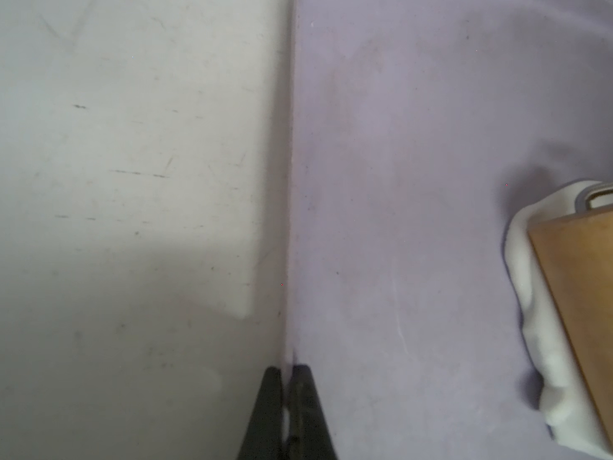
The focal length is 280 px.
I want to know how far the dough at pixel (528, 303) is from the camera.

Around 13 cm

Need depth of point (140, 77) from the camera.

Around 9 cm

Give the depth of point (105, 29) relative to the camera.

Around 9 cm

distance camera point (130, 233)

Around 9 cm

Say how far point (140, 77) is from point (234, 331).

Around 9 cm

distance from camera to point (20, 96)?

Around 8 cm

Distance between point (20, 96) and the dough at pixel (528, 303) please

Around 20 cm

